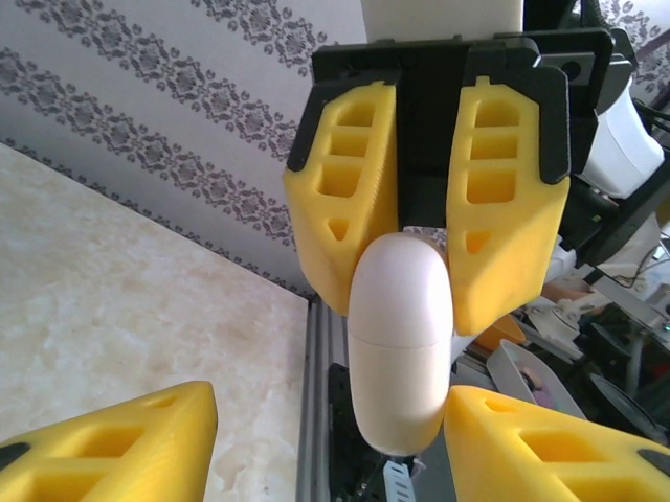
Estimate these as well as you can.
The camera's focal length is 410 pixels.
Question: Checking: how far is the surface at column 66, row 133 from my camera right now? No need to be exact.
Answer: about 668 mm

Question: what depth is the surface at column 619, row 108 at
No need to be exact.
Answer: about 293 mm

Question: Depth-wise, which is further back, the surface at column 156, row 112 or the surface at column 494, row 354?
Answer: the surface at column 494, row 354

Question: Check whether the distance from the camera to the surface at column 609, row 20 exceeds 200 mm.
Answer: yes

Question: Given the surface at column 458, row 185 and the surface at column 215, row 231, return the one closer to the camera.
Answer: the surface at column 458, row 185

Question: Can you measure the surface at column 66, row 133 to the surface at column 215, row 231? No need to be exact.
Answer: about 285 mm

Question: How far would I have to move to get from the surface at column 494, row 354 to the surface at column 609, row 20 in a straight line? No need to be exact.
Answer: about 644 mm

